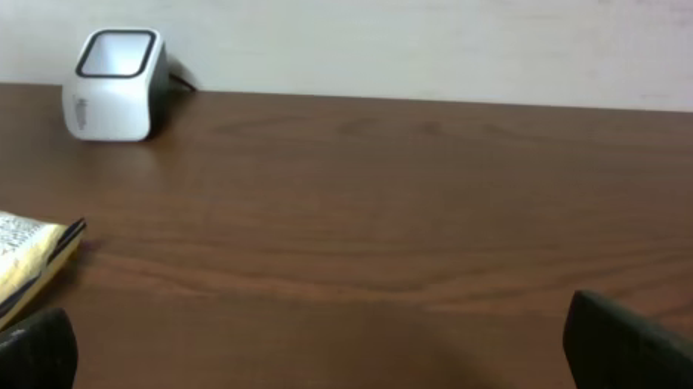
pixel (530, 209) z-depth (metres) = 0.416
closer to camera (pixel (290, 43) vs pixel (128, 337)) = pixel (128, 337)
pixel (264, 31) z-depth (metres) = 0.545
measured depth of pixel (545, 73) (metres) = 0.571
distance from camera to pixel (131, 209) (metres) = 0.382
sensor-to-pixel (160, 283) distance (metres) = 0.319
